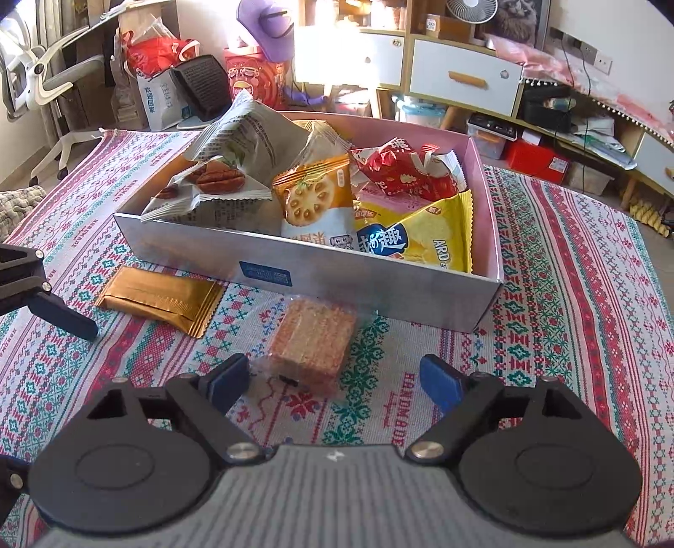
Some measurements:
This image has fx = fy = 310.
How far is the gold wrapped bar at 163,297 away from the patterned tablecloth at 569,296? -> About 28.8 cm
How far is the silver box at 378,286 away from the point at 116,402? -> About 12.7 cm
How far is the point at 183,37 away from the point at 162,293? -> About 170.8 cm
